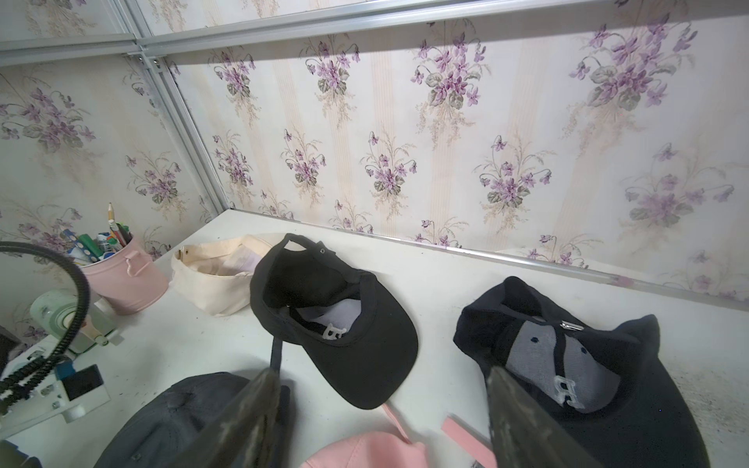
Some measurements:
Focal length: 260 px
Input: Estimate the left/right move needed to align the gripper with the black cap located at [308, 293]. I need it in mm. Roughly is fine.
Output: left: 117mm
Input: Report fingertip-to-strap located at [456, 433] range. I need it in mm. Roughly is fine.
Output: ~277mm
